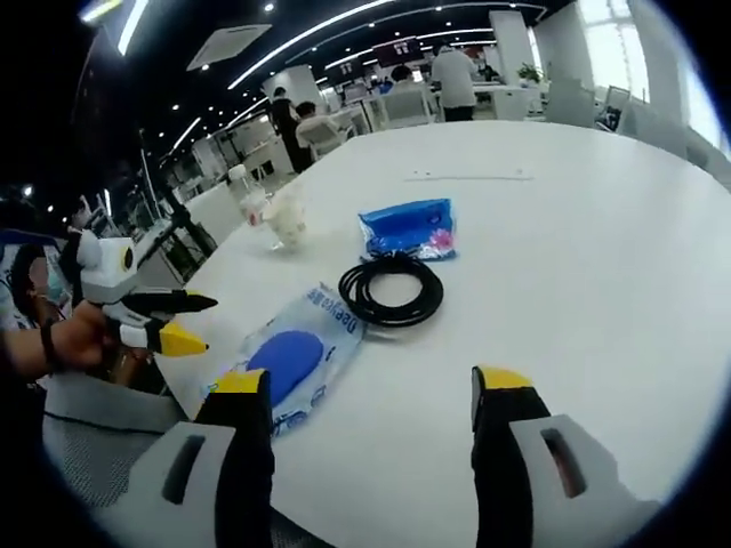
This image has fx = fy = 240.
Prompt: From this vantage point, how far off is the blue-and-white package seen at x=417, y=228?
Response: Depth: 12.3 inches.

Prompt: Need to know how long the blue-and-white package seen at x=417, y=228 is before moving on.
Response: It's 4.8 inches long.

